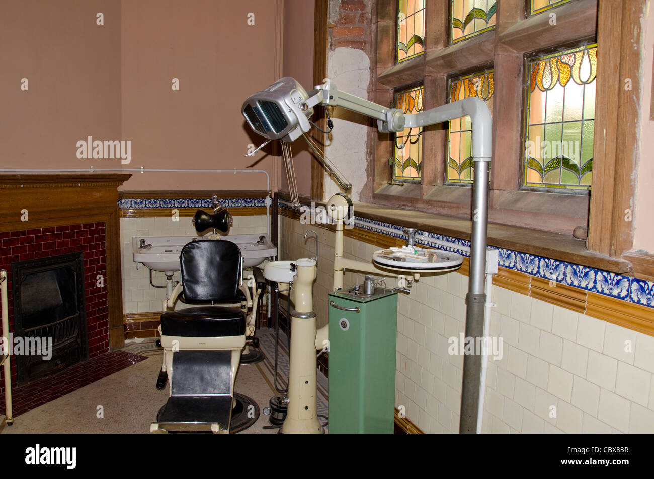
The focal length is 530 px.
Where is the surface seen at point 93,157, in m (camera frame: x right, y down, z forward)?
(-1.98, -0.69, 4.48)

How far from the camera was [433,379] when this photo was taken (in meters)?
2.70

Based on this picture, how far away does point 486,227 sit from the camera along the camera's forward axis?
1952mm

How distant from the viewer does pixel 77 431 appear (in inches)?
130

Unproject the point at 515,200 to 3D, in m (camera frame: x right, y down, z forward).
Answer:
(0.92, -0.19, 2.58)

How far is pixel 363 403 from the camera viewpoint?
8.83 ft

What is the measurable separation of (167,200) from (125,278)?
0.81 m

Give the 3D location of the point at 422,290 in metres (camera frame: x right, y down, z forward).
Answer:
(0.51, 0.27, 2.82)

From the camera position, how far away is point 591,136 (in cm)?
225

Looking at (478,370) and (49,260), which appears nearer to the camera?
(478,370)

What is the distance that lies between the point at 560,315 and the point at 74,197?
3754 millimetres

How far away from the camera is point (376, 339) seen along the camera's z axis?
271 centimetres

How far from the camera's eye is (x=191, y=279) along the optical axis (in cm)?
402

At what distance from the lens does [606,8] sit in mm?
1689

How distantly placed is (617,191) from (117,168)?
4143 millimetres

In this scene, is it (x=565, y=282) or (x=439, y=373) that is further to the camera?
(x=439, y=373)

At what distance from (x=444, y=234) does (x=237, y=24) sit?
343 centimetres

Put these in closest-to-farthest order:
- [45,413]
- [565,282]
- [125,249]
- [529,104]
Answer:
[565,282] < [529,104] < [45,413] < [125,249]

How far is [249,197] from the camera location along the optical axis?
5.20 m

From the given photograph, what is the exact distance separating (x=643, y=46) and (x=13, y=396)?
4.21 m

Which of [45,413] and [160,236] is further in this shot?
[160,236]

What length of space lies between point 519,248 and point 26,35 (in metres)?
3.79

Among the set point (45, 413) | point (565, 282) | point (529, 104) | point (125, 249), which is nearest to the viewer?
point (565, 282)
